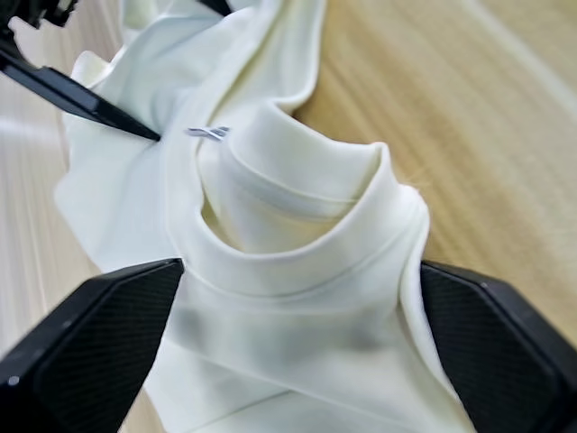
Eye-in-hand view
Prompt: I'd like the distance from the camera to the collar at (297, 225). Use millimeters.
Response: ~94 mm.

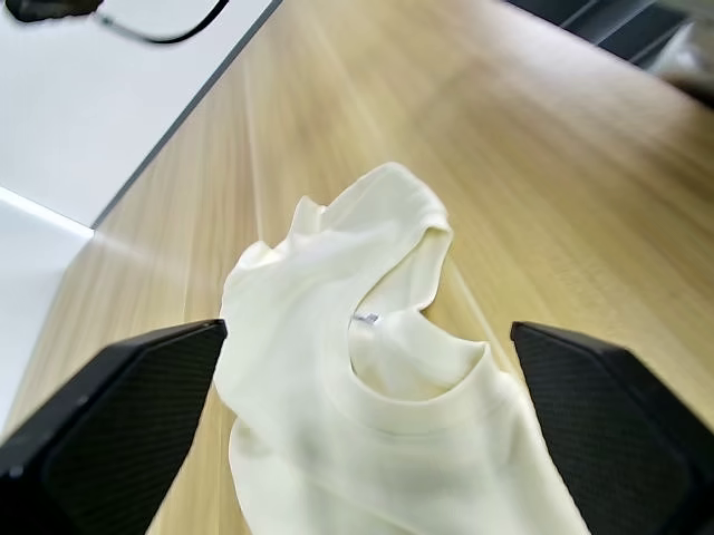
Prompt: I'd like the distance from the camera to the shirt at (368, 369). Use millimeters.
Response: ~198 mm.

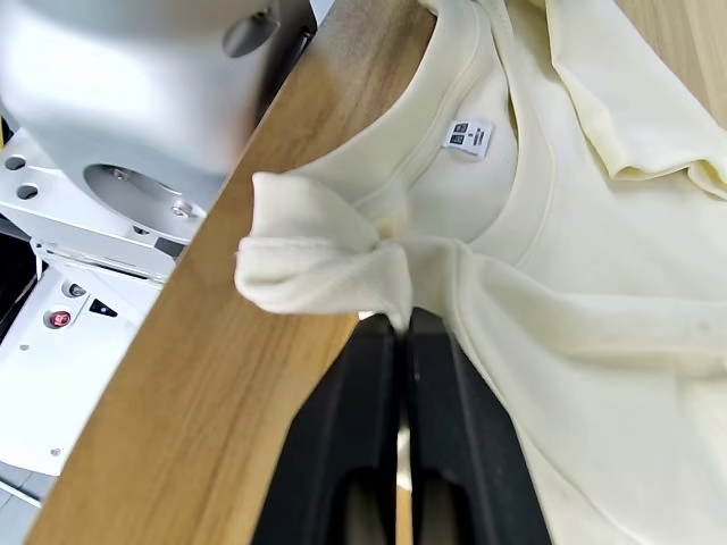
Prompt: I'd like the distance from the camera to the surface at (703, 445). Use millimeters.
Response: ~120 mm.

